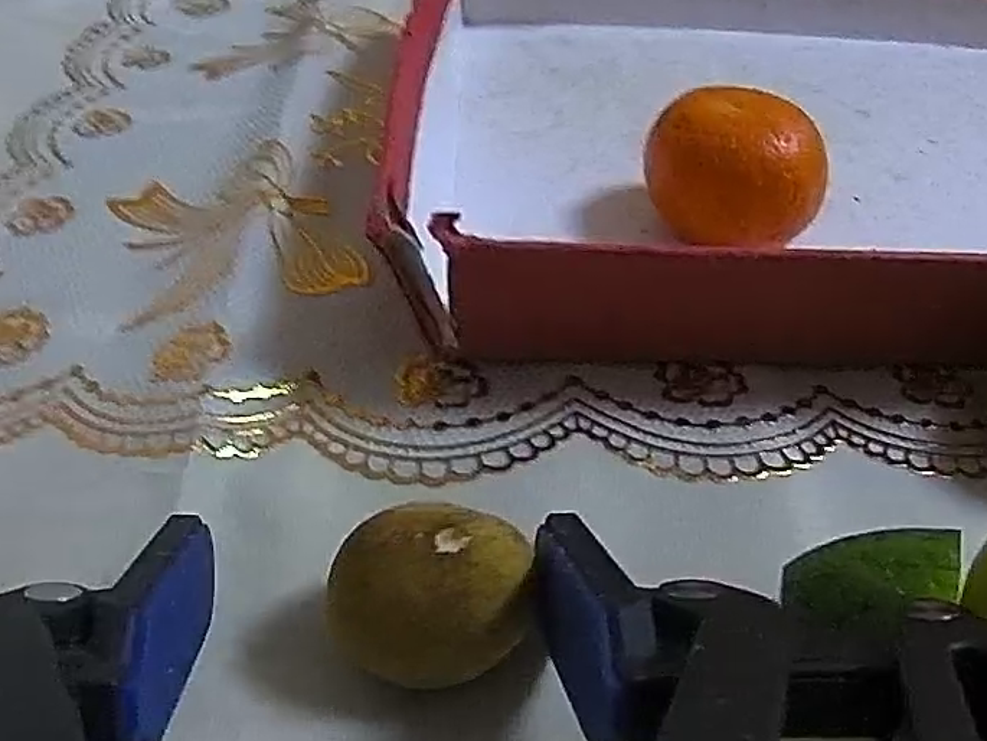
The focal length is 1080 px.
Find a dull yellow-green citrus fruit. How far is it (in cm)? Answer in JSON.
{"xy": [427, 587], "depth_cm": 13.7}
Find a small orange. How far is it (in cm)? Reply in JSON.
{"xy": [739, 172], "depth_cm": 23.0}
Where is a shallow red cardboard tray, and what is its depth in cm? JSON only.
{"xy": [587, 281], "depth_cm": 19.6}
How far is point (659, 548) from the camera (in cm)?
17.6
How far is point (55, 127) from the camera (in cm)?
31.7
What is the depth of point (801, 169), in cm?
23.1
